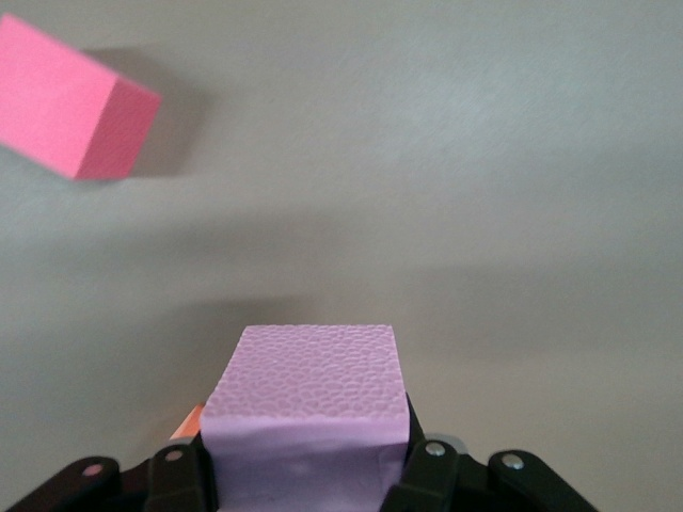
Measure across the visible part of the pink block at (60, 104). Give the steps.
True size ≈ 5.6 cm
Opposite edges: (32, 158), (86, 57)
Size in the image = √((86 − 32)² + (158 − 57)²) = 115 px
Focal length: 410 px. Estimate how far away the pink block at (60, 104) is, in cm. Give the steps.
Depth = focal length × true size ÷ size in the image = 410 × 5.6 ÷ 115 = 20.0 cm
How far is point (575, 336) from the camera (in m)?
0.30
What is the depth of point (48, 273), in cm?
28.1
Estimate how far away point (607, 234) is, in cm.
28.4
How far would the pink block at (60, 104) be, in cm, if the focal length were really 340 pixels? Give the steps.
Depth = focal length × true size ÷ size in the image = 340 × 5.6 ÷ 115 = 16.6 cm
